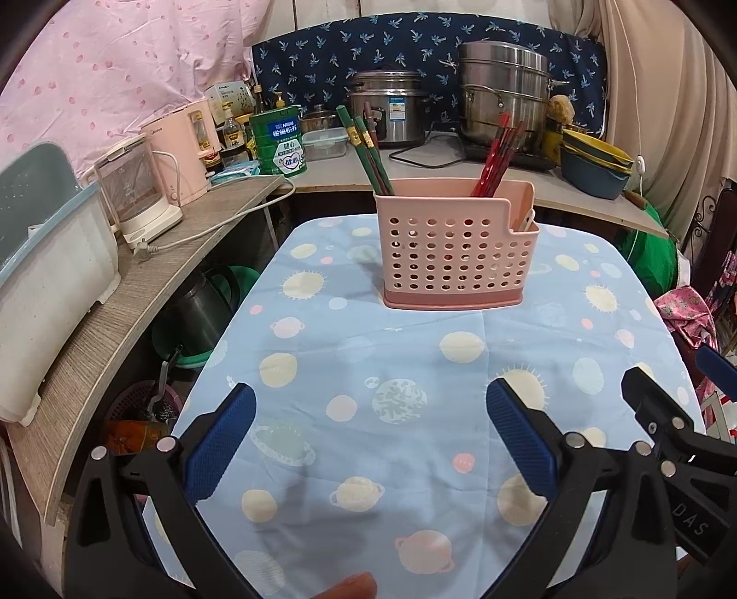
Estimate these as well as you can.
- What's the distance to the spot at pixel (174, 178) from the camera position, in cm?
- About 50.4 cm.
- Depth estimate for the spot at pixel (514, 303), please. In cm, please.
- Roughly 33.1 cm from the viewpoint.
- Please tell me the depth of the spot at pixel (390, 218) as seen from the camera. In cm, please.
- Its depth is about 27.7 cm.
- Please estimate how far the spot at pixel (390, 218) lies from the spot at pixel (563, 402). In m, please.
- About 0.263 m, straight-line.
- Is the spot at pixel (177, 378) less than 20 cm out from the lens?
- nope
